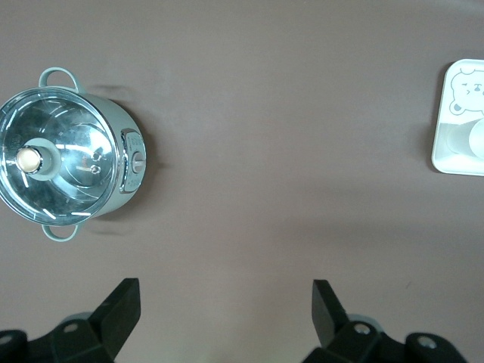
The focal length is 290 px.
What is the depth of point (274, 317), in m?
0.66
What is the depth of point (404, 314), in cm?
64.3
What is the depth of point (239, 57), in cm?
59.3
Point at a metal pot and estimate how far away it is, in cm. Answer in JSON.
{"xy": [72, 158], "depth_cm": 57.6}
